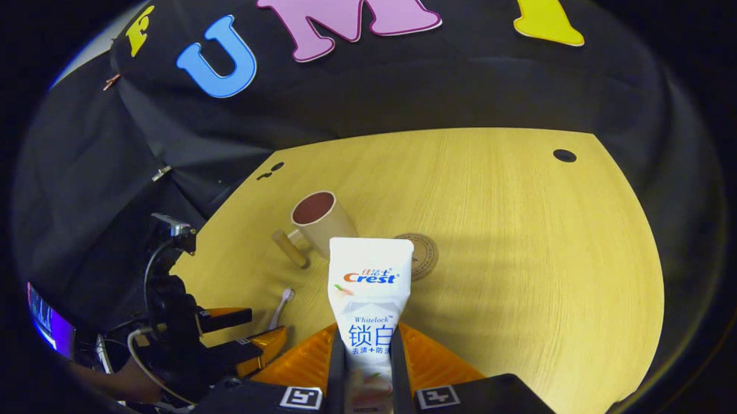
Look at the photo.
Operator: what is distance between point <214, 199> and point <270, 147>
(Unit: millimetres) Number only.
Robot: 455
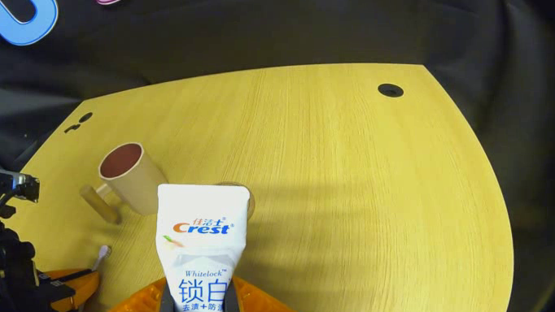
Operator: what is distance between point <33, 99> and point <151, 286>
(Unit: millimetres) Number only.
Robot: 1059
